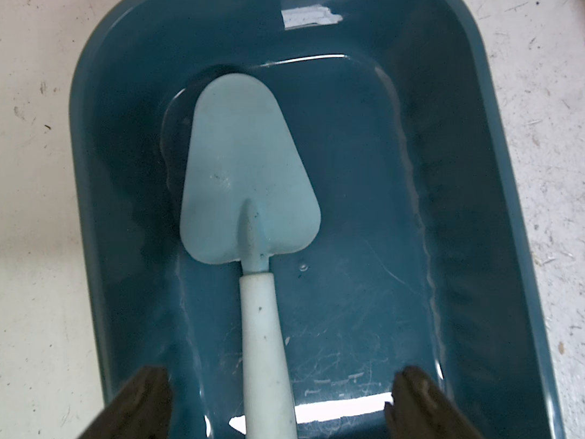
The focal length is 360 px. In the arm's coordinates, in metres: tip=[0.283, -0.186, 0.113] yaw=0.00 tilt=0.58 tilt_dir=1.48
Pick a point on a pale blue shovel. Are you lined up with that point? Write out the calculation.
Pale blue shovel: pixel (250, 177)
Going straight down, the gripper lands at: (271, 307)
Offset right in the image ≈ -0.011 m
Offset up in the image ≈ 0.062 m
Image right, in the arm's axes = (cos(yaw), sin(yaw)) = (cos(0.00), sin(0.00)) = (1.000, 0.000)
Image up, in the arm's axes = (-sin(yaw), cos(yaw)) = (0.000, 1.000)
Move = offset right × image right + offset up × image up = -0.011 × (1.000, 0.000) + 0.062 × (0.000, 1.000) = (-0.011, 0.062) m
New position = tip + move = (0.283, -0.186) + (-0.011, 0.062) = (0.272, -0.124) m
Distance to move = √((-0.011)² + 0.062²) = 0.063 m
Lined up (within 0.02 m)? 0.063 ≥ 0.02, so no
